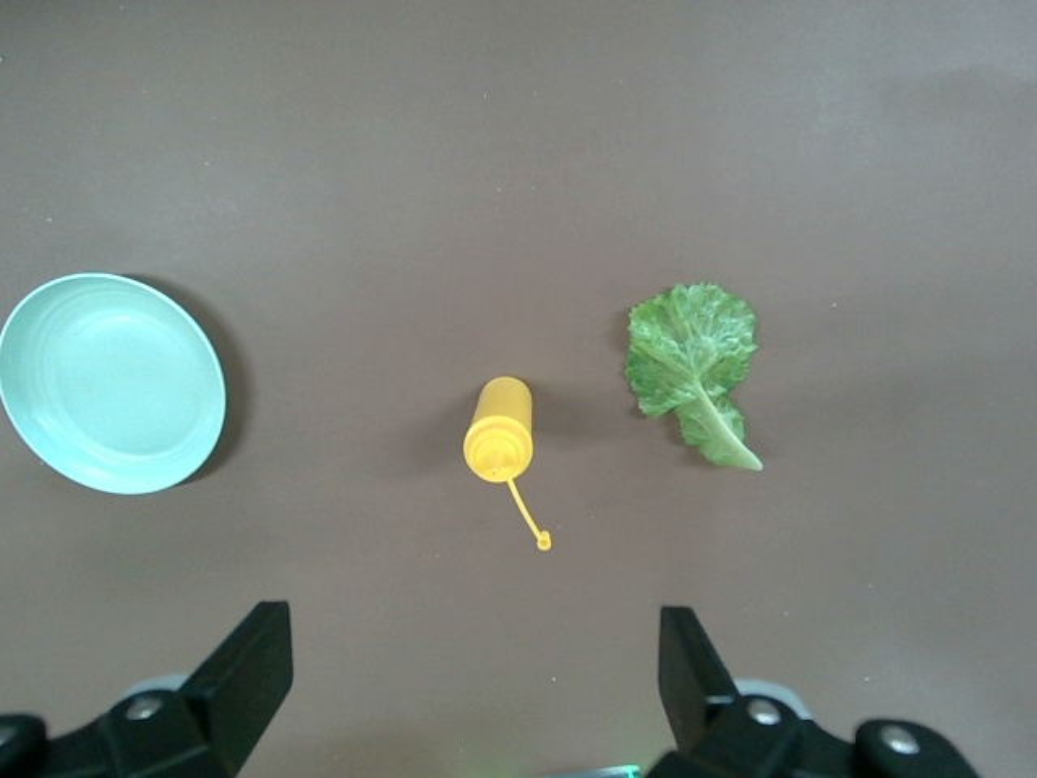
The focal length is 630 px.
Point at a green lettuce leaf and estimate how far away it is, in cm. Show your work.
Position in the image: (692, 347)
Edge pixels: (688, 286), (694, 445)
Size in the image = √((694 - 688)² + (445 - 286)²) = 159 px
Real size ≈ 13.8 cm
Depth = focal length · real size / size in the image = 630 · 13.8 / 159 = 54.7 cm
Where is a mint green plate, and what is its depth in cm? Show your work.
Position in the image: (114, 393)
Edge pixels: (112, 276), (112, 491)
Size in the image = 491 - 276 = 215 px
Real size ≈ 19.7 cm
Depth = focal length · real size / size in the image = 630 · 19.7 / 215 = 57.7 cm
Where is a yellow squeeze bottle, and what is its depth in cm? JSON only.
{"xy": [498, 441], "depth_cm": 41.8}
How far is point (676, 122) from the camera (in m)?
0.501
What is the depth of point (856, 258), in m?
0.526
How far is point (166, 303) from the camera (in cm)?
52.6
